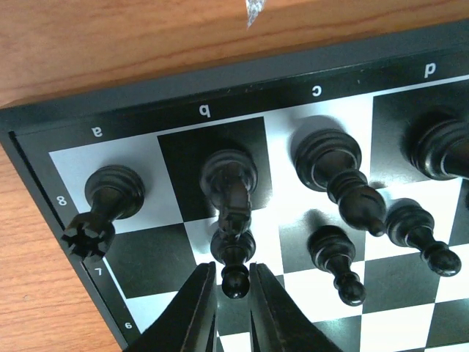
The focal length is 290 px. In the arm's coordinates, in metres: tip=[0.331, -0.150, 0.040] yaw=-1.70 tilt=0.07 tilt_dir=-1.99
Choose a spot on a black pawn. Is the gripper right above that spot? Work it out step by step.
Black pawn: at (234, 257)
Where the gripper would land: (233, 280)
Offset right in the image ≈ 0.001 m
Offset up in the image ≈ 0.009 m
Image right, in the arm's axes = (cos(yaw), sin(yaw)) = (cos(-1.70), sin(-1.70)) = (-0.129, -0.992)
Image up, in the arm's axes = (-sin(yaw), cos(yaw)) = (0.992, -0.129)
Move = offset right * image right + offset up * image up = 0.001 * (-0.129, -0.992) + 0.009 * (0.992, -0.129) = (0.009, -0.002) m
New position = tip + move = (0.331, -0.150) + (0.009, -0.002) = (0.340, -0.152) m
Length of the move = sqrt(0.009^2 + (-0.002)^2) = 0.009 m
Lined up (within 0.02 m)? 0.009 < 0.02, so yes
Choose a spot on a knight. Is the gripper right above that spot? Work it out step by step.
Knight: at (231, 183)
Where the gripper would land: (233, 280)
Offset right in the image ≈ -0.001 m
Offset up in the image ≈ 0.042 m
Image right, in the arm's axes = (cos(yaw), sin(yaw)) = (cos(-1.70), sin(-1.70)) = (-0.129, -0.992)
Image up, in the arm's axes = (-sin(yaw), cos(yaw)) = (0.992, -0.129)
Move = offset right * image right + offset up * image up = -0.001 * (-0.129, -0.992) + 0.042 * (0.992, -0.129) = (0.042, -0.004) m
New position = tip + move = (0.331, -0.150) + (0.042, -0.004) = (0.373, -0.154) m
Length of the move = sqrt(0.042^2 + (-0.004)^2) = 0.042 m
Lined up (within 0.02 m)? 0.042 >= 0.02, so no
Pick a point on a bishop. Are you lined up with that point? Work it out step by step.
Bishop: at (337, 168)
Where the gripper would land: (233, 280)
Offset right in the image ≈ 0.027 m
Offset up in the image ≈ 0.042 m
Image right, in the arm's axes = (cos(yaw), sin(yaw)) = (cos(-1.70), sin(-1.70)) = (-0.129, -0.992)
Image up, in the arm's axes = (-sin(yaw), cos(yaw)) = (0.992, -0.129)
Move = offset right * image right + offset up * image up = 0.027 * (-0.129, -0.992) + 0.042 * (0.992, -0.129) = (0.038, -0.032) m
New position = tip + move = (0.331, -0.150) + (0.038, -0.032) = (0.369, -0.182) m
Length of the move = sqrt(0.038^2 + (-0.032)^2) = 0.050 m
Lined up (within 0.02 m)? 0.050 >= 0.02, so no
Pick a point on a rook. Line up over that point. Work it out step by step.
Rook: at (110, 194)
Where the gripper would land: (233, 280)
Offset right in the image ≈ -0.034 m
Offset up in the image ≈ 0.034 m
Image right, in the arm's axes = (cos(yaw), sin(yaw)) = (cos(-1.70), sin(-1.70)) = (-0.129, -0.992)
Image up, in the arm's axes = (-sin(yaw), cos(yaw)) = (0.992, -0.129)
Move = offset right * image right + offset up * image up = -0.034 * (-0.129, -0.992) + 0.034 * (0.992, -0.129) = (0.038, 0.029) m
New position = tip + move = (0.331, -0.150) + (0.038, 0.029) = (0.369, -0.121) m
Length of the move = sqrt(0.038^2 + 0.029^2) = 0.048 m
Lined up to begin with (within 0.02 m)? 0.048 >= 0.02, so no
